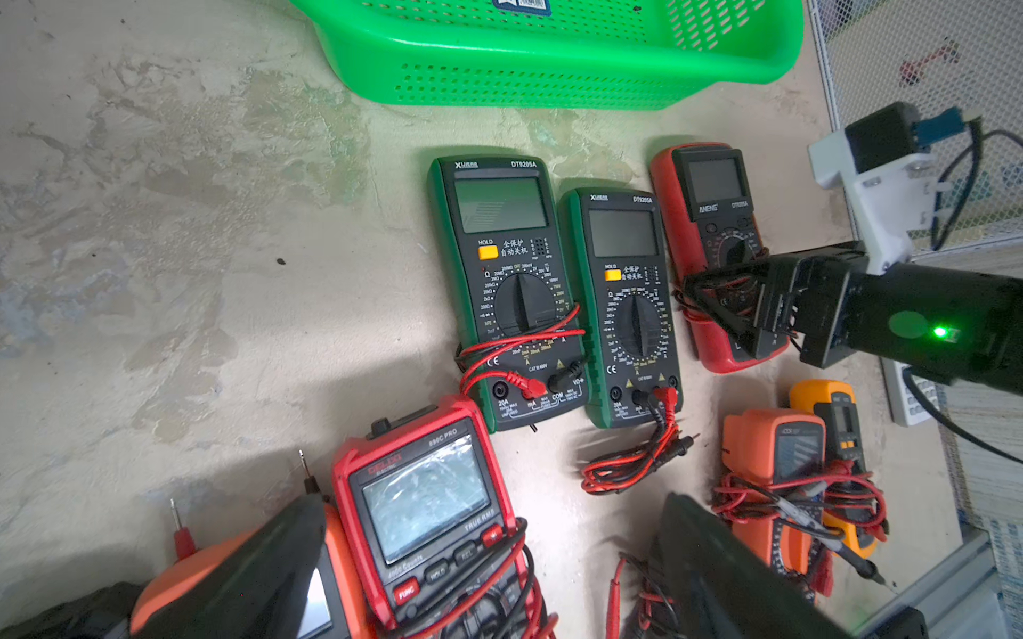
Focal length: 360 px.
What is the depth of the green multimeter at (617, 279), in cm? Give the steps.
Actual span: about 16.4 cm
Edge pixels: (607, 188), (635, 424)
Span in the image = sqrt((635 - 607)^2 + (424 - 188)^2) = 238 px
Depth = focal length * actual span / span in the image = 360 * 16.4 / 238 = 24.8 cm
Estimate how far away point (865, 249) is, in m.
0.217
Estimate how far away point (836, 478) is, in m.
0.284
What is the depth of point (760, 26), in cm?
28.3
